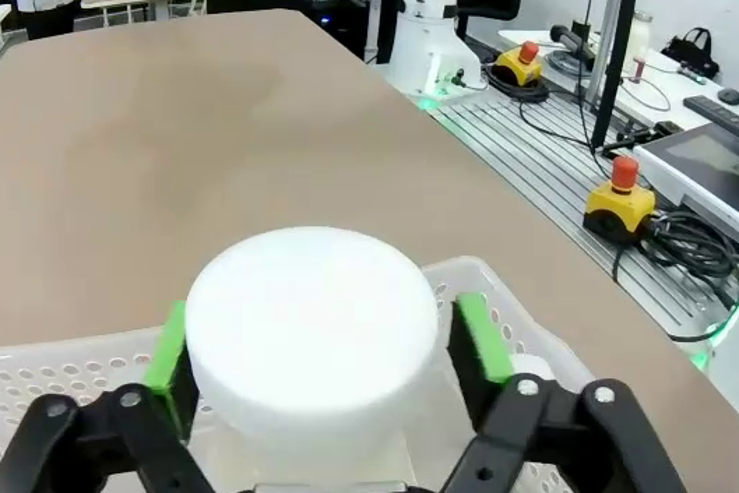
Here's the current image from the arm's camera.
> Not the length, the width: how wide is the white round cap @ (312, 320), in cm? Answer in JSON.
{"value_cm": 5.5}
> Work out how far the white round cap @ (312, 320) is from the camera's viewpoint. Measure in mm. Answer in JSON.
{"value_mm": 108}
